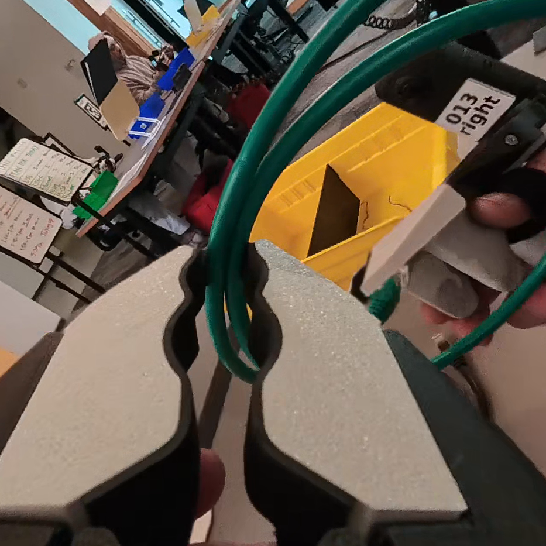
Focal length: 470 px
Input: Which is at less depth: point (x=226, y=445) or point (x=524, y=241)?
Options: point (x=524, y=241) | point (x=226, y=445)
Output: point (x=524, y=241)
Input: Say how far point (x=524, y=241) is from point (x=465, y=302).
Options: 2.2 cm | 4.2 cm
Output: 4.2 cm
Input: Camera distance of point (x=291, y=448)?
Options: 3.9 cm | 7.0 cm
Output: 7.0 cm
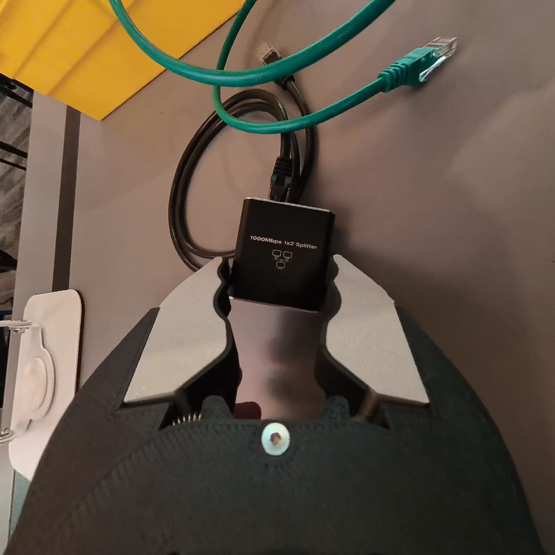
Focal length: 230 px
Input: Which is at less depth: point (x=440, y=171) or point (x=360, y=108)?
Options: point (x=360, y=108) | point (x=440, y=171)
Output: point (x=440, y=171)
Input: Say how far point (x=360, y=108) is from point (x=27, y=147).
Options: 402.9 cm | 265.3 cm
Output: 402.9 cm
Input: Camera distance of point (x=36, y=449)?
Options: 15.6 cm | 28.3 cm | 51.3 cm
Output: 28.3 cm
